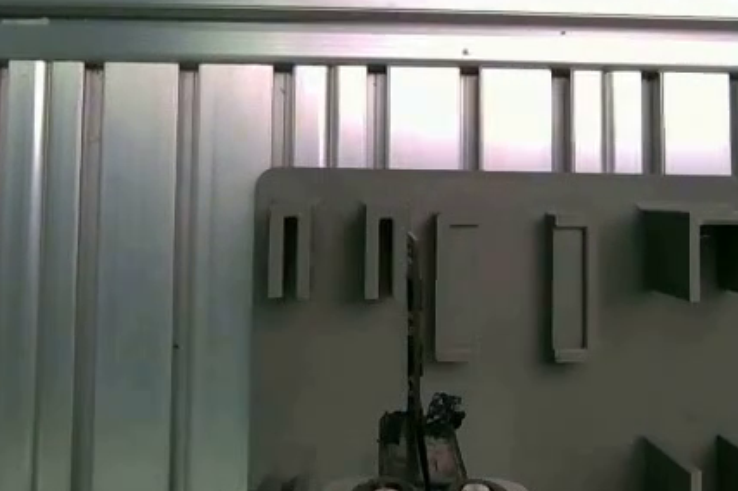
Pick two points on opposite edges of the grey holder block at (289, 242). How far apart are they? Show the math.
Physical span ≈ 3.6 cm
Opposite edges: (288, 296), (290, 206)
Apparent span = √((290 - 288)² + (296 - 206)²) = 90 px
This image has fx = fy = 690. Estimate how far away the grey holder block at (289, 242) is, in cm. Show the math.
Distance from the camera = focal length × physical span / apparent span = 690 × 3.6 / 90 = 27.6 cm
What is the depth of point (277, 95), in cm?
28.8
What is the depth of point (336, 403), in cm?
27.5
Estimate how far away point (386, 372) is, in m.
0.28
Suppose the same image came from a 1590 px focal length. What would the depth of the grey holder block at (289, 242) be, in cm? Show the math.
Distance from the camera = focal length × physical span / apparent span = 1590 × 3.6 / 90 = 63.6 cm
